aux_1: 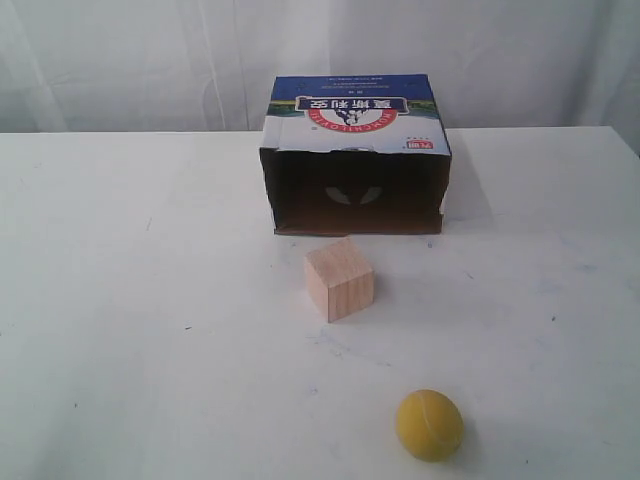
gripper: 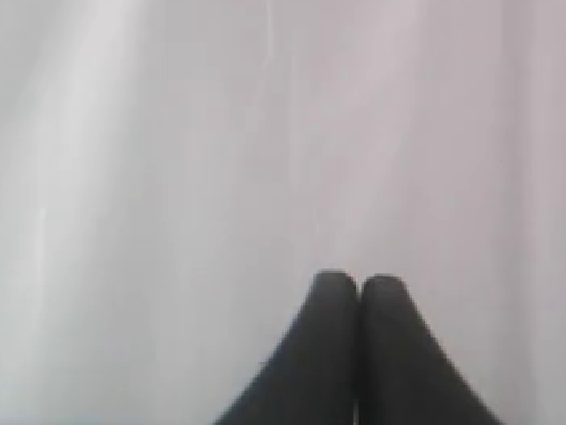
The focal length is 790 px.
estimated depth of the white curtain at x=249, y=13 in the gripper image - 26 inches
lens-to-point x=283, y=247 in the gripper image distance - 27 inches
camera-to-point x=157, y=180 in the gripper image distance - 26 inches
